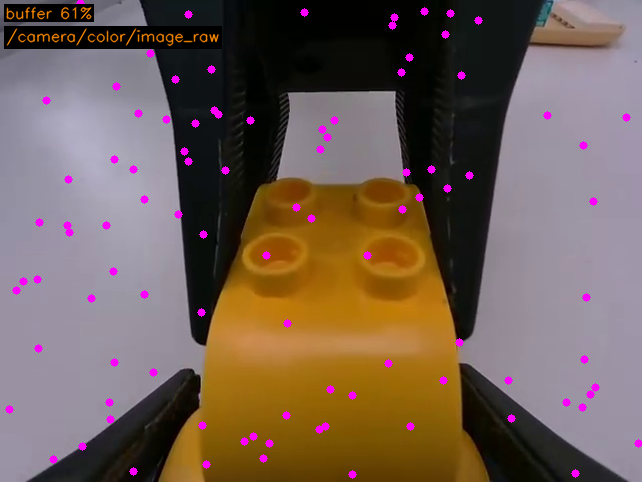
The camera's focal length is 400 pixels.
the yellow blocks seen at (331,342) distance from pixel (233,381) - 1.4 centimeters.
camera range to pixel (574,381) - 11.5 centimeters.
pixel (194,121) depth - 5.9 centimeters.
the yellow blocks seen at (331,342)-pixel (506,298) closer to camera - The yellow blocks seen at (331,342).
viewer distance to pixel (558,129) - 23.7 centimeters.
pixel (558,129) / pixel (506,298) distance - 15.5 centimeters.
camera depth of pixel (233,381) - 5.1 centimeters.
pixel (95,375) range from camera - 11.4 centimeters.
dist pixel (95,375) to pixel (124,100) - 20.4 centimeters.
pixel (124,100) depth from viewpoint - 25.6 centimeters.
